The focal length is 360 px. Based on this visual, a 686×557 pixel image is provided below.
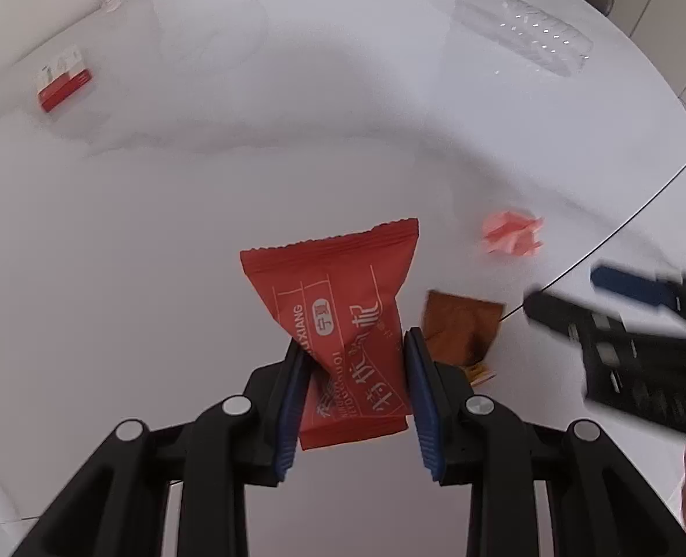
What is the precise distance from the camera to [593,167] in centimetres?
26.8

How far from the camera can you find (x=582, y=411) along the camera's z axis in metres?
0.197

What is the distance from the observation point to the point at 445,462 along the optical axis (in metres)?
0.066

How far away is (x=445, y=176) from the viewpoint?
0.258m

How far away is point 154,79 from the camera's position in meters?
0.302

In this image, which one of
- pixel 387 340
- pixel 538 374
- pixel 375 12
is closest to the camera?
pixel 387 340

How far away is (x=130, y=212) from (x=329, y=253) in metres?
0.218

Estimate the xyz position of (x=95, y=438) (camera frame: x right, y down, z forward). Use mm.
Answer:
(-172, 114, 186)

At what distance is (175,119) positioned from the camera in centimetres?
27.9

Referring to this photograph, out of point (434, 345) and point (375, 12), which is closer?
point (434, 345)

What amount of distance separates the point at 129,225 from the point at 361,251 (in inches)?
8.64

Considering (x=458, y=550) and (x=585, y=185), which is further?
(x=585, y=185)

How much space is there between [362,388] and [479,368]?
130mm

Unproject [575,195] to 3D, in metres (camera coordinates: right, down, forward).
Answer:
(0.202, -0.069, 0.256)

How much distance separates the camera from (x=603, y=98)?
12.17 inches

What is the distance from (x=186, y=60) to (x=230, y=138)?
152 mm

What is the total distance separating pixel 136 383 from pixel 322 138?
229 millimetres

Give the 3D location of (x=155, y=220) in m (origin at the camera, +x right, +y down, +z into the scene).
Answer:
(-0.143, -0.042, 0.243)

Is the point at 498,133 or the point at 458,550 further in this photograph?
the point at 498,133

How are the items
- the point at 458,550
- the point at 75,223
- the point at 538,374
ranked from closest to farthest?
the point at 458,550, the point at 538,374, the point at 75,223

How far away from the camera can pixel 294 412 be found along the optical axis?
87 millimetres

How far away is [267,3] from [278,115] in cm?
23.6

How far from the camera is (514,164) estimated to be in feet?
0.868
